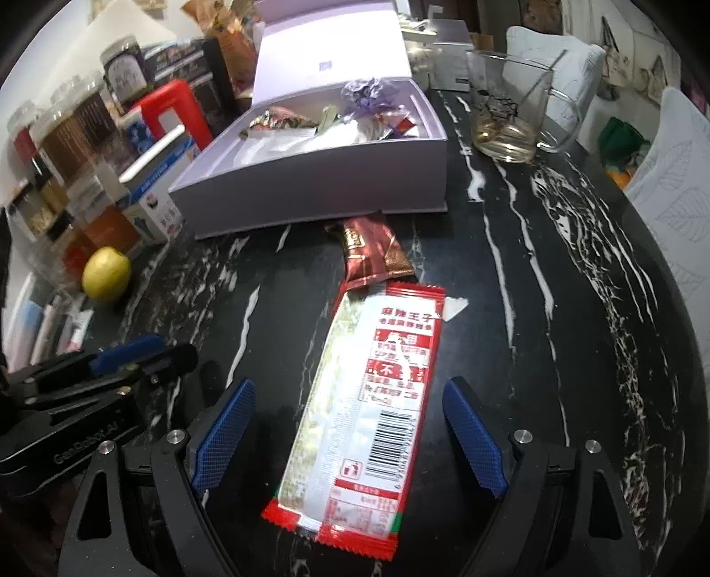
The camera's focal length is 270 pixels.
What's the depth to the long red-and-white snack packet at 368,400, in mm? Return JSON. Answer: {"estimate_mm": 115}
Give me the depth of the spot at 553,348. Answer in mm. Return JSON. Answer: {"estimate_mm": 116}
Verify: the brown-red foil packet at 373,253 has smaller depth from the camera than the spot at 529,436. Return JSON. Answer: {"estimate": false}
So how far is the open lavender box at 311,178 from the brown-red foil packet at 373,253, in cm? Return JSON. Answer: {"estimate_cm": 7.1}
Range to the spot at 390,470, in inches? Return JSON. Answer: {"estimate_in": 3.8}
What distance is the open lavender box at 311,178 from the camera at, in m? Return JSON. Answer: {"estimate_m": 0.172}
